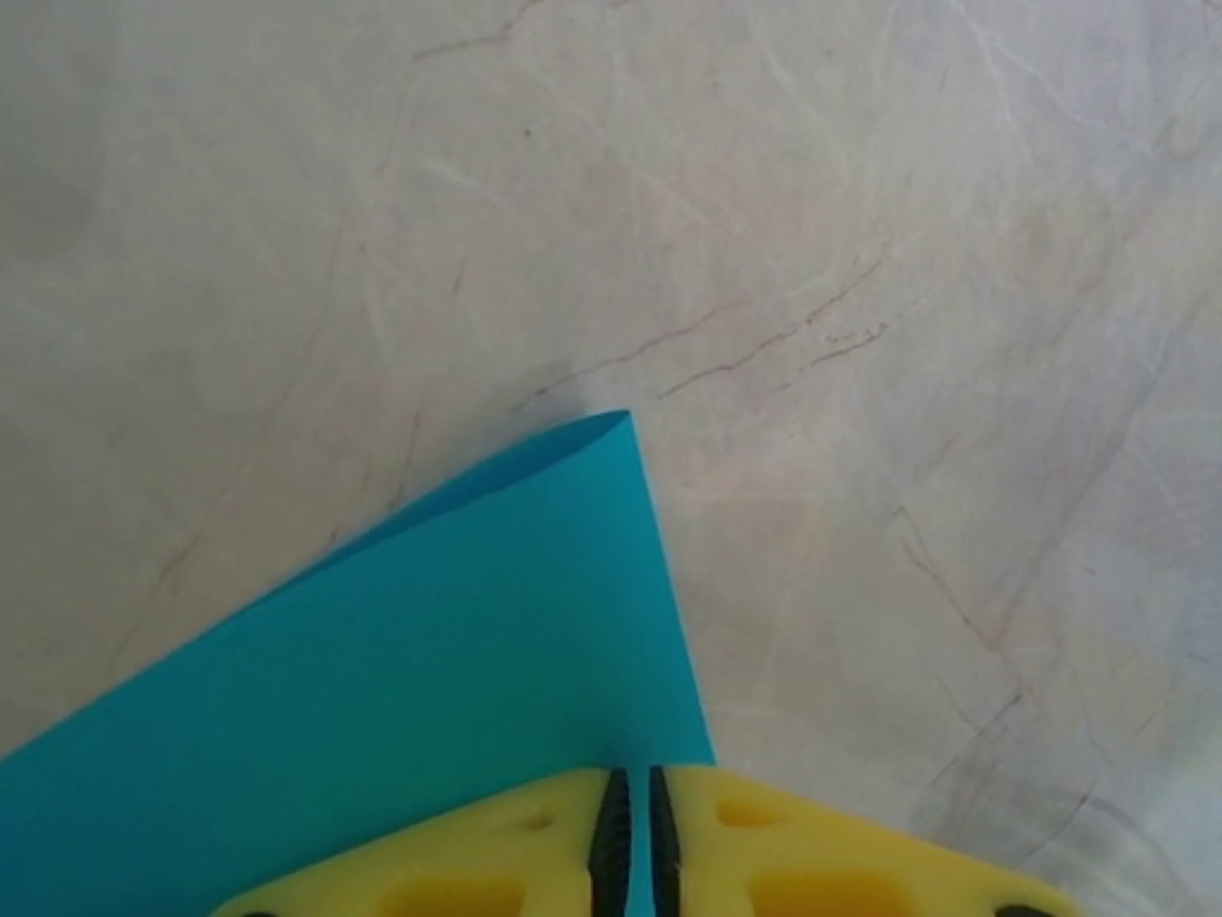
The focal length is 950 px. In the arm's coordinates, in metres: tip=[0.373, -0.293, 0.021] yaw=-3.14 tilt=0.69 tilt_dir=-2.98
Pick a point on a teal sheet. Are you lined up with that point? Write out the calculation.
Teal sheet: at (486, 644)
Spot straight below the gripper: (622, 802)
Offset right in the image ~ -0.015 m
Offset up in the image ~ 0.025 m
Image right, in the arm's axes = (cos(yaw), sin(yaw)) = (cos(-3.14), sin(-3.14)) = (-1.000, -0.002)
Image up, in the arm's axes = (-sin(yaw), cos(yaw)) = (0.002, -1.000)
Move = offset right * image right + offset up * image up = -0.015 * (-1.000, -0.002) + 0.025 * (0.002, -1.000) = (0.015, -0.025) m
Target = tip + move = (0.373, -0.293) + (0.015, -0.025) = (0.388, -0.318) m
Length of the move = sqrt(0.015**2 + (-0.025)**2) = 0.029 m
Lined up (within 0.02 m)? 0.029 >= 0.02, so no
